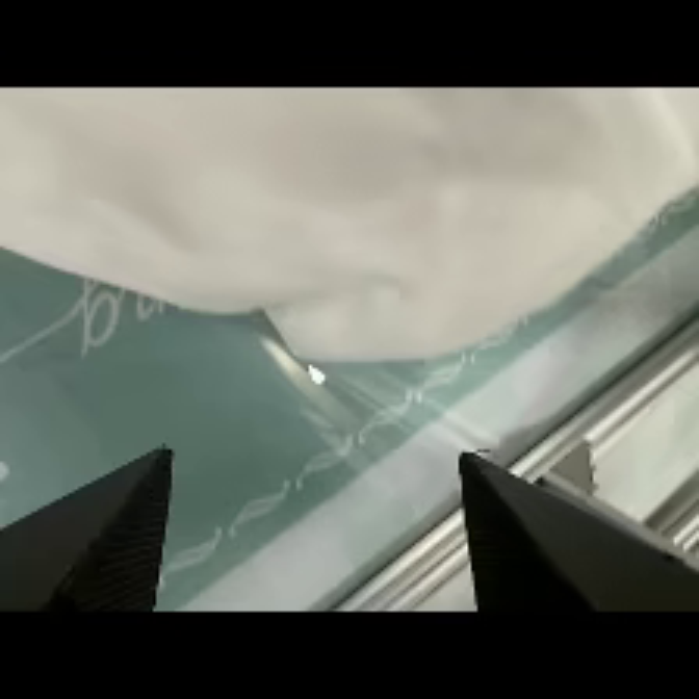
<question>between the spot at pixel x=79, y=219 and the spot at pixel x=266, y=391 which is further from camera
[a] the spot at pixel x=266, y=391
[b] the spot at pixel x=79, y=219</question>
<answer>a</answer>
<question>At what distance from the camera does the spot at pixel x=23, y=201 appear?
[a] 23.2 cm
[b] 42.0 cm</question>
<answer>a</answer>
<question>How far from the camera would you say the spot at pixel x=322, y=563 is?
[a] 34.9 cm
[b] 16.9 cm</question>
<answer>a</answer>
